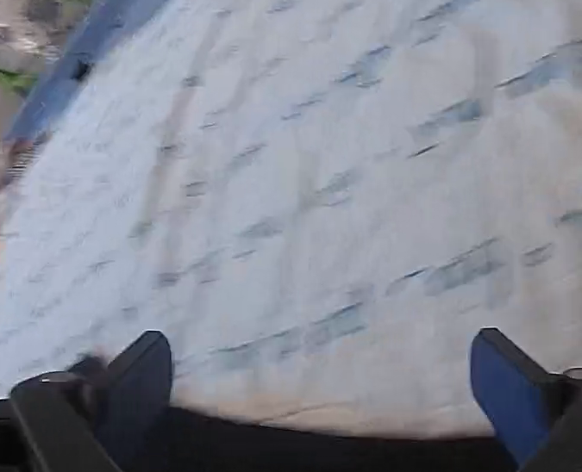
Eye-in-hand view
[request] How far into the scene is the spot at pixel <389, 59>, counting from the camera?
[reply] 30.7 cm
[request] Find the distance between the spot at pixel <368, 86> and the camera.
[reply] 31.3 cm
[request] What's the distance to the spot at pixel <296, 86> from the camera position?
[reply] 38.1 cm
[request] distance from camera to the spot at pixel <247, 287>?
[reply] 34.0 cm
[request] Next: the spot at pixel <222, 302> or the spot at pixel <173, 261>, which is closer to the camera?
[reply] the spot at pixel <222, 302>
[request] What distance separates the spot at pixel <247, 287> from the spot at pixel <368, 86>?
[reply] 12.1 cm
